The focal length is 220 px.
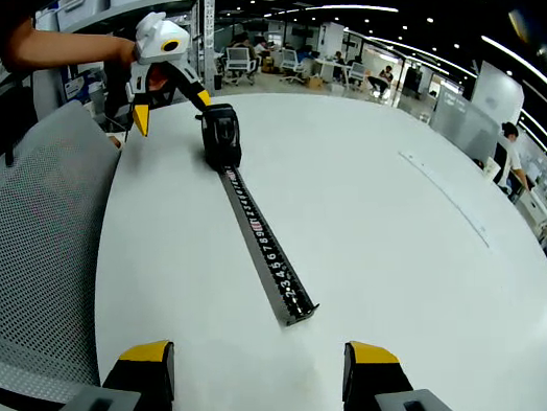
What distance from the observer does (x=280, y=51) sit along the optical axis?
13.762 feet

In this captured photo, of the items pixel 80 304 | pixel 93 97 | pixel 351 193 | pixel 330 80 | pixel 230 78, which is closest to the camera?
pixel 80 304

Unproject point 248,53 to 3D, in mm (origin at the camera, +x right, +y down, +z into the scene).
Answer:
(-408, -2944, 3516)

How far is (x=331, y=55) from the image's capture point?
14.137 feet

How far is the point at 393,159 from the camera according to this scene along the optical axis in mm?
411

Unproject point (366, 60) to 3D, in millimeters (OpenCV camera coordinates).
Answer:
(2254, -3557, 4135)

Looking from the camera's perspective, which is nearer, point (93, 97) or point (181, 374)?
point (181, 374)

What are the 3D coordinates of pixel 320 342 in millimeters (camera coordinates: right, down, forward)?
(40, 107, 149)

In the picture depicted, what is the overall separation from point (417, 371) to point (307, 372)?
0.110 m

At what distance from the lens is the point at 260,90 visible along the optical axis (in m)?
3.499

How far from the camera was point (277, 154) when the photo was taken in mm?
352

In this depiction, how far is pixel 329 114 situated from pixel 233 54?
401.1 centimetres

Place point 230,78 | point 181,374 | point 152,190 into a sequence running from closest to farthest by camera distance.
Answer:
point 181,374 < point 152,190 < point 230,78

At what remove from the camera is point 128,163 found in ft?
1.045

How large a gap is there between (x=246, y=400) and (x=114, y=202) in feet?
0.919

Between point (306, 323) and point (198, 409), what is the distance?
11.0 centimetres

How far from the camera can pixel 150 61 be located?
0.829 feet

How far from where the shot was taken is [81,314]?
137mm

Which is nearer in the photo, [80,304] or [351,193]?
[80,304]

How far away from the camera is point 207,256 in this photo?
0.199 m

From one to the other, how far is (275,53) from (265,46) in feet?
0.955

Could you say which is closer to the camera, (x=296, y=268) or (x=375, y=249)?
(x=296, y=268)

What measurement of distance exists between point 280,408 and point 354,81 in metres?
5.616
